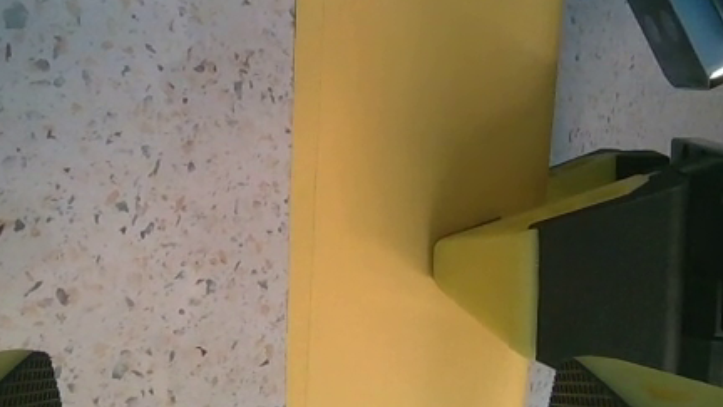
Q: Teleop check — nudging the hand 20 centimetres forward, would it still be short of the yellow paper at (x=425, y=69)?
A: No
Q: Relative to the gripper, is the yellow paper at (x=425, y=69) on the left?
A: No
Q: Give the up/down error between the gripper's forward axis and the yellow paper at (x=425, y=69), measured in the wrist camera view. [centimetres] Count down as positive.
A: -0.2
